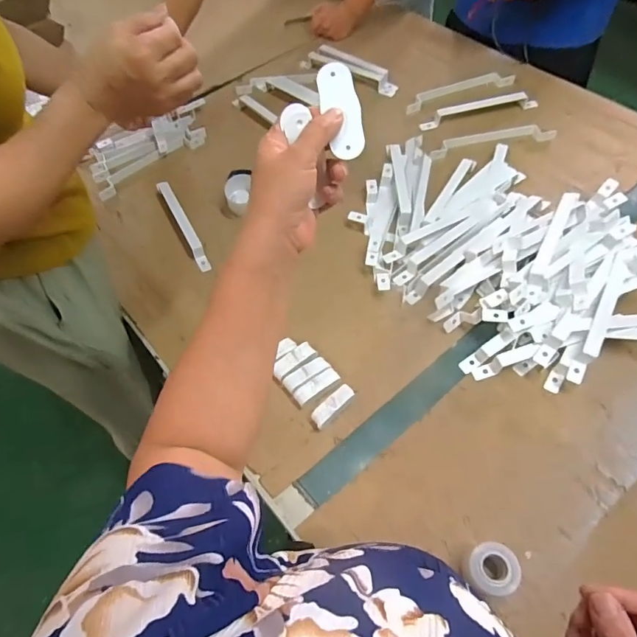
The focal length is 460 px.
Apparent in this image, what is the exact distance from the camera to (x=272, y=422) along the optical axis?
2.297 feet

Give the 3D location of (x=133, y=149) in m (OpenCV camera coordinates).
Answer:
(-0.423, -0.381, 1.028)

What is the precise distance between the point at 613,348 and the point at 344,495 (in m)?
0.500

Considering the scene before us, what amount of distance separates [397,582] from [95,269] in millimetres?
654

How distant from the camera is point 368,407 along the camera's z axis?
718mm

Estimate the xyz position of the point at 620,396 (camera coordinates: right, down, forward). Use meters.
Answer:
(0.454, 0.120, 0.736)

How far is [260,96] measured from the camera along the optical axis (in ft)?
3.732

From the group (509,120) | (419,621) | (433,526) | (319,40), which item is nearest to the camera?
(419,621)

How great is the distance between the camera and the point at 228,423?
34.4 cm

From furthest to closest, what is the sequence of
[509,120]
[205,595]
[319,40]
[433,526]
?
[319,40]
[509,120]
[433,526]
[205,595]

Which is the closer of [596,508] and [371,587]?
[371,587]

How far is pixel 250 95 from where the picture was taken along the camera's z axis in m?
1.137

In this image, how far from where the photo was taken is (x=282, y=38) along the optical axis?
1.210 m

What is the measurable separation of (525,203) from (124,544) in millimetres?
887

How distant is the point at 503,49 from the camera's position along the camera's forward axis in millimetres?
1185

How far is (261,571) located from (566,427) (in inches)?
23.96

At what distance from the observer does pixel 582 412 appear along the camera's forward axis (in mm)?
720

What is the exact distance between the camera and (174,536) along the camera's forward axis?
0.694ft

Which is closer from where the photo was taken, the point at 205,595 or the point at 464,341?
the point at 205,595

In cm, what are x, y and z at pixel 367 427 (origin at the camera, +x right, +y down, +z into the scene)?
(7.3, 17.0, 70.9)

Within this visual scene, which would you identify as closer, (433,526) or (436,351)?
(433,526)

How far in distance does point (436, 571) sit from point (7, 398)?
1.749m

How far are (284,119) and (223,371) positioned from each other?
20.6cm
